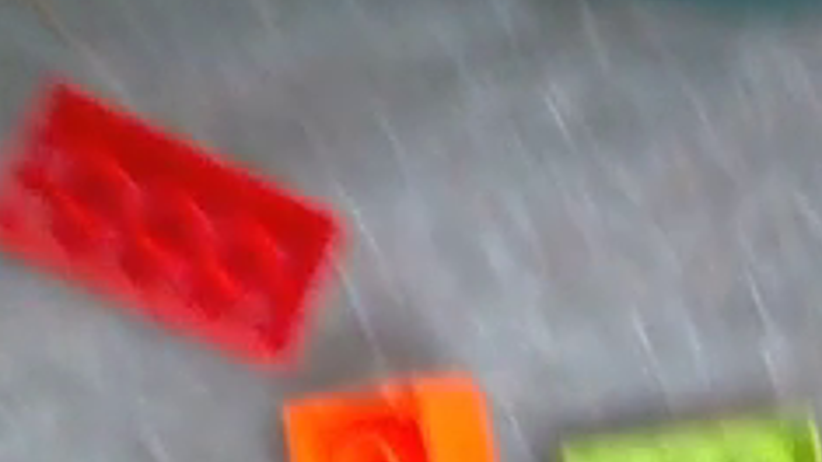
Question: Roughly how long would you say the red lego at (103, 197) is?
1: 1.3 inches
2: 2.6 inches
Answer: 2

Question: Tell me how wide the red lego at (103, 197) is.
1: 0.8 inches
2: 2.2 inches
3: 0.5 inches
4: 1.3 inches
Answer: 4

Question: Could you estimate how far the red lego at (103, 197) is from the camera?
1: 10.5 inches
2: 38.8 inches
3: 74.7 inches
4: 20.1 inches
Answer: 1

